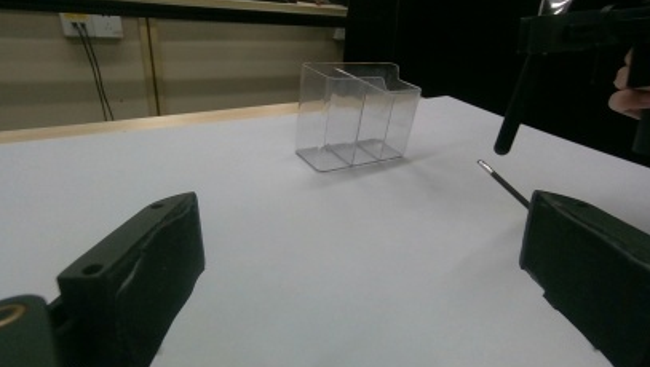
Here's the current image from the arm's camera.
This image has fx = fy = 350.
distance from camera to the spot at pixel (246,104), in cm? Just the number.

170

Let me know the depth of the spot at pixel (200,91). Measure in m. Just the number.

1.54

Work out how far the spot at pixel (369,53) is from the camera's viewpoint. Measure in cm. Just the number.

141

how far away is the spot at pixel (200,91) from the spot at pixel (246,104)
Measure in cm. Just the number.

23

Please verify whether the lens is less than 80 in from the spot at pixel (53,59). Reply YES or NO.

YES

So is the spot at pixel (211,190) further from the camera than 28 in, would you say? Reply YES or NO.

NO

